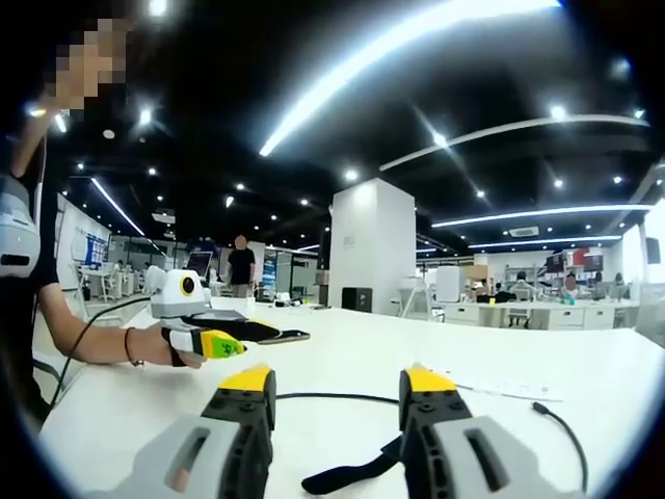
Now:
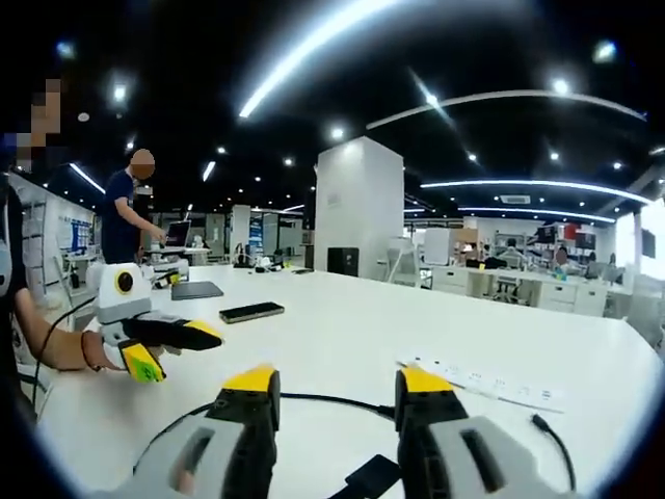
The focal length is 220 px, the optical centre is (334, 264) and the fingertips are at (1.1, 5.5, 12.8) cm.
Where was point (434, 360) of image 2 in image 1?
[445, 370]
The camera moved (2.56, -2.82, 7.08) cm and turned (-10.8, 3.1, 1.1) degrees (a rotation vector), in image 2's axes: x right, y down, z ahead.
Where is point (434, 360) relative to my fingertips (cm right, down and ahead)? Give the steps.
Same point in image 1: (445, 370)
Lens distortion: too large to triangulate
Depth ~ 30.7 cm
Right of the camera ~ 16.3 cm
Down from the camera ~ 15.6 cm
From the fingertips = (right, down, depth) - fingertips = (16.3, 15.6, 30.7) - (1.1, 5.5, 12.8) = (15.2, 10.1, 17.9) cm
Between the fingers? no
